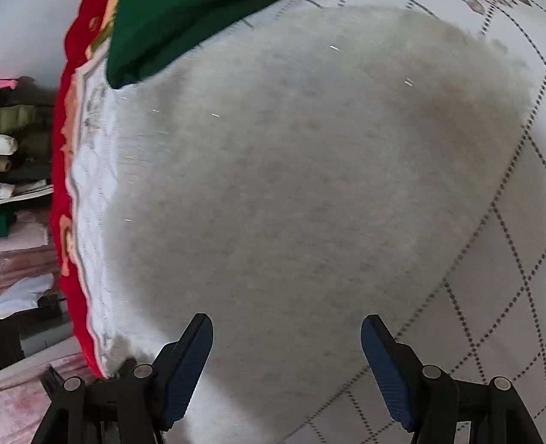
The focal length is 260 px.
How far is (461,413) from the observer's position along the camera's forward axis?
47mm

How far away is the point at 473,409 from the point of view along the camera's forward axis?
0.045m

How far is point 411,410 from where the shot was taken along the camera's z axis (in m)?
0.051

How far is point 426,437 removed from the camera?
37 mm

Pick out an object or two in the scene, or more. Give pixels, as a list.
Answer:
- fluffy grey-white sweater [309, 165]
